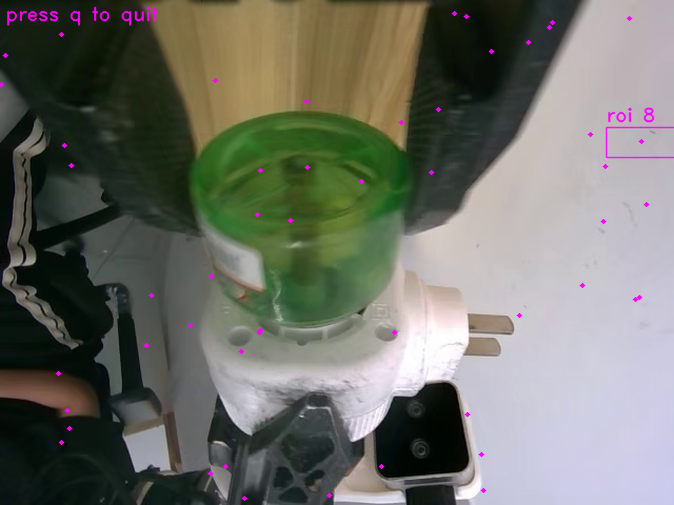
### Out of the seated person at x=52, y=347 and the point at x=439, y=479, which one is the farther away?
the seated person at x=52, y=347

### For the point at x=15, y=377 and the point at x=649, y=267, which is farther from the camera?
the point at x=15, y=377

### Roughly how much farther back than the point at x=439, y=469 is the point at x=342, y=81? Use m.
approx. 0.174 m

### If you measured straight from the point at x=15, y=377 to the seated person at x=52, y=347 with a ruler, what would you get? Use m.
approx. 0.087 m

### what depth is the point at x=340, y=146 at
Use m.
approx. 0.087 m

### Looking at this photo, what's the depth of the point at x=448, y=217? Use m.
approx. 0.088 m

